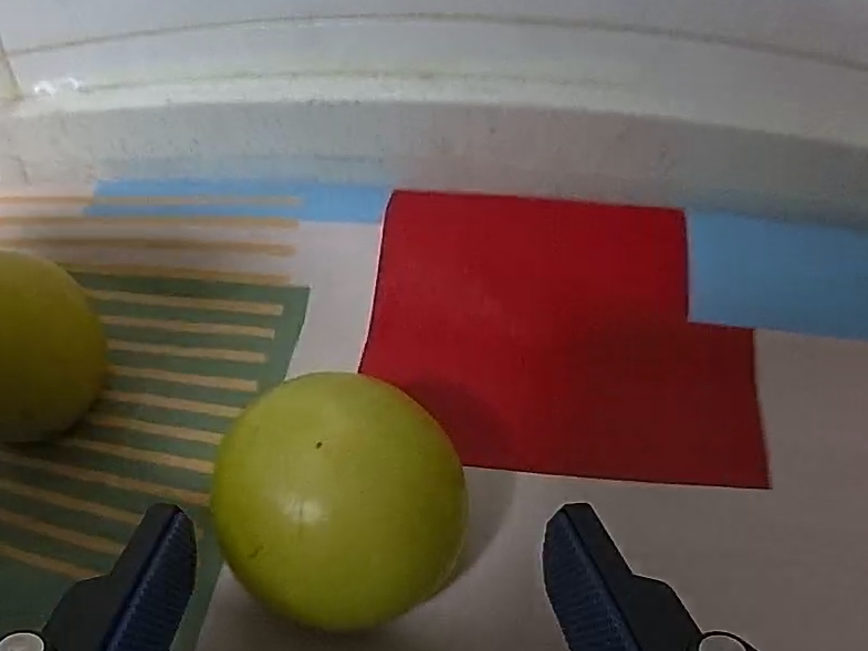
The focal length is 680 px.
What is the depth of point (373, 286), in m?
0.18
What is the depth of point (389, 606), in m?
0.11
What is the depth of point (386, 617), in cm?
11.6
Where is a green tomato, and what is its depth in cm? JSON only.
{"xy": [336, 485], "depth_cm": 10.8}
